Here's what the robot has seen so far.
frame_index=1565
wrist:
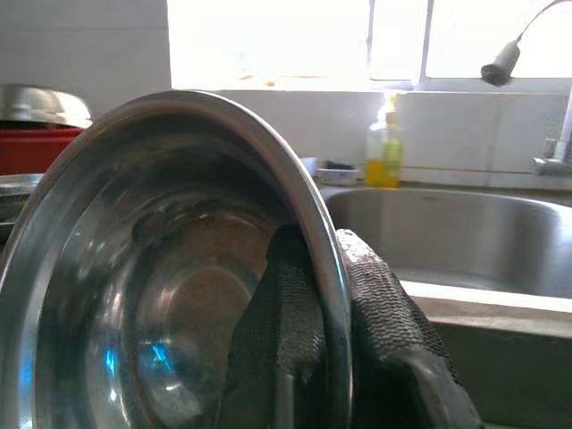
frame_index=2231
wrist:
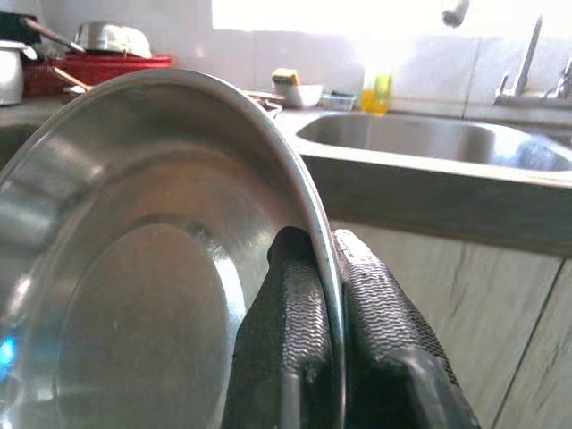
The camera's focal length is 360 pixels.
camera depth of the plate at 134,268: 5.9 inches
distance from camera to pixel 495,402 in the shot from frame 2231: 22.7 inches
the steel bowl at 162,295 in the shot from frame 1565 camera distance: 5.9 inches
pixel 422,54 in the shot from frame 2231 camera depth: 35.1 inches
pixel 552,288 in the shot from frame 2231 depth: 18.5 inches
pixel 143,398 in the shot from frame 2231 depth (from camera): 5.1 inches
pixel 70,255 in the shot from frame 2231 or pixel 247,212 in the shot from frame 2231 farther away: pixel 70,255 in the shot from frame 2231
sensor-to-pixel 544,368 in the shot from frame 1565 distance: 9.7 inches
